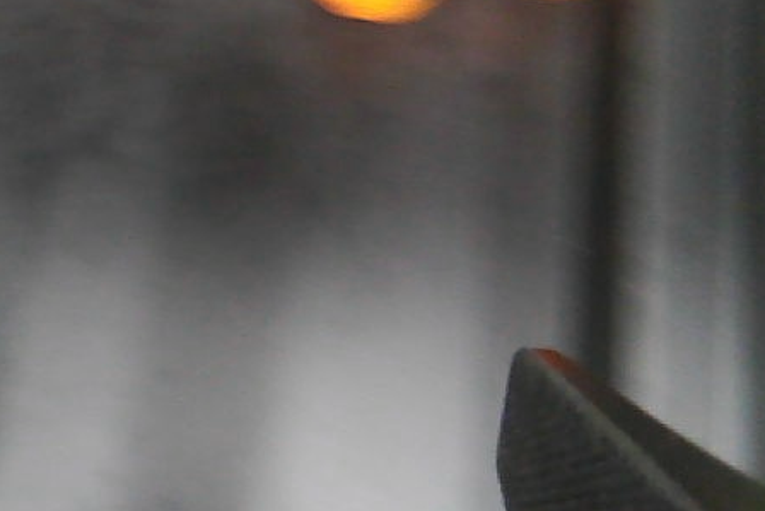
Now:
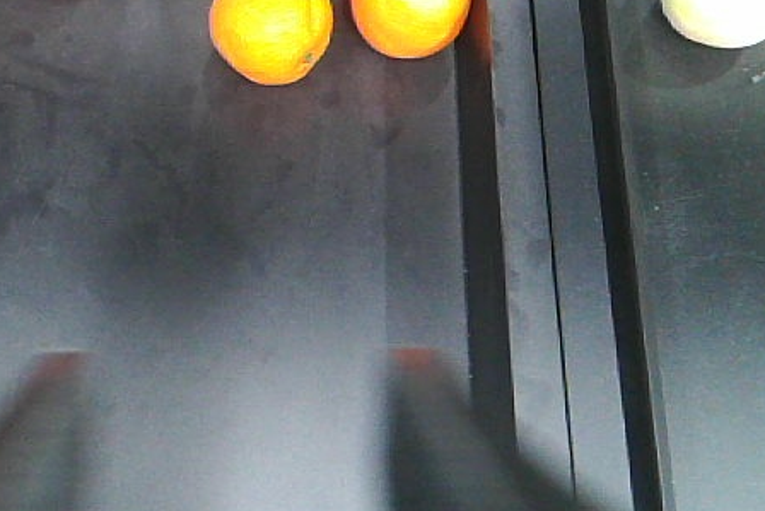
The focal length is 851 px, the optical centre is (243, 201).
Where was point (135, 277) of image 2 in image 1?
[201, 235]
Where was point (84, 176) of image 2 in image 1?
[150, 117]
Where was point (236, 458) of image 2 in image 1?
[302, 447]
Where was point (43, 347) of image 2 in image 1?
[97, 307]
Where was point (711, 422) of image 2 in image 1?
out of view
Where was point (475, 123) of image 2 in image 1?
[614, 79]
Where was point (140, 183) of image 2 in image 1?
[212, 128]
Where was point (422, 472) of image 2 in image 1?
on the gripper
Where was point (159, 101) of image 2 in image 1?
[238, 33]
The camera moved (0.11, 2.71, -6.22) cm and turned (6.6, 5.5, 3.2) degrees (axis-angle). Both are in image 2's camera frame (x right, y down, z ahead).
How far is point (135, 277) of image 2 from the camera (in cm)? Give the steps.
In image 1: (201, 235)
Lens distortion: small
Without the rotation = (201, 235) rotated by (-6.6, -5.5, -3.2) degrees = (122, 340)
Shift in y = 340 - 277 = 63 px
Pixels from centre = 340 - 201 = 139 px
Depth = (focal length * move down - pixels from centre * move ahead) / shift = (851 * 2.71 - 139 * (-6.22)) / 63 = (2306.21 - (-864.58)) / 63 = 3170.79 / 63 = 50.3 cm
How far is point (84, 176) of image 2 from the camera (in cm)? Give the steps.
In image 1: (150, 117)
Lens distortion: small
Without the rotation = (150, 117) rotated by (-6.6, -5.5, -3.2) degrees = (65, 222)
Shift in y = 222 - 176 = 46 px
Pixels from centre = 222 - 201 = 21 px
Depth = (focal length * move down - pixels from centre * move ahead) / shift = (851 * 2.71 - 21 * (-6.22)) / 46 = (2306.21 - (-130.62)) / 46 = 2436.83 / 46 = 53.0 cm
